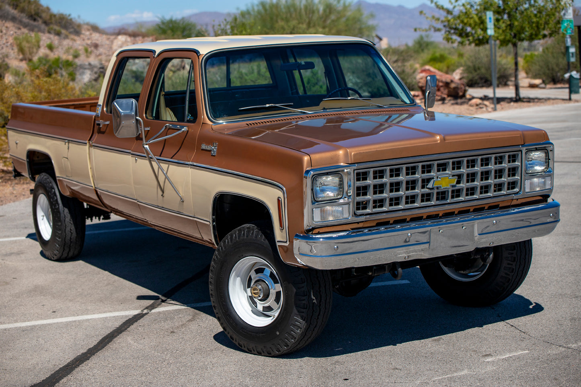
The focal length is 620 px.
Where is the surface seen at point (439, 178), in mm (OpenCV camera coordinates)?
(930, -95, 3893)

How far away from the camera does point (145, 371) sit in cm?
397

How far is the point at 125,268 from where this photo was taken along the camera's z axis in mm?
6441

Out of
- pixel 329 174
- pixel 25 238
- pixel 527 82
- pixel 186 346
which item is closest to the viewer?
pixel 329 174

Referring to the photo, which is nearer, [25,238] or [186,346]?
[186,346]

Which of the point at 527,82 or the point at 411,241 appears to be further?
the point at 527,82

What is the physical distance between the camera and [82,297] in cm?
554

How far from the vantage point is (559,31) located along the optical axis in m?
22.8

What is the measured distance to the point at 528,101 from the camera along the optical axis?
73.4ft

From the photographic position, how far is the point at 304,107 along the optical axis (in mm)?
4988

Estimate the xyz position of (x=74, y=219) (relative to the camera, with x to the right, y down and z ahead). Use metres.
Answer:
(-2.26, 0.27, 6.54)

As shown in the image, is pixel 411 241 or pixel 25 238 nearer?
pixel 411 241

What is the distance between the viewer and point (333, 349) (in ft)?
13.9

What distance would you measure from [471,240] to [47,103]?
568 cm

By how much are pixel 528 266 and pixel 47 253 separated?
4855 millimetres

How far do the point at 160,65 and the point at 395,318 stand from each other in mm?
2771

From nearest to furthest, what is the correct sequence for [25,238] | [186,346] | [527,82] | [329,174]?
1. [329,174]
2. [186,346]
3. [25,238]
4. [527,82]

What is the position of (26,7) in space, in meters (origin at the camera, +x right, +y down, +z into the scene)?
(-18.87, -13.33, 44.59)

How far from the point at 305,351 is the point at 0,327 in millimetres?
2468

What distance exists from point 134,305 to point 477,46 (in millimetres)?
21348

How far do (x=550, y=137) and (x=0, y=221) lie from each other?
35.6 feet

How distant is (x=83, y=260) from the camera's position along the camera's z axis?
6801 mm

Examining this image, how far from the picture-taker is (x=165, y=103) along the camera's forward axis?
17.5ft
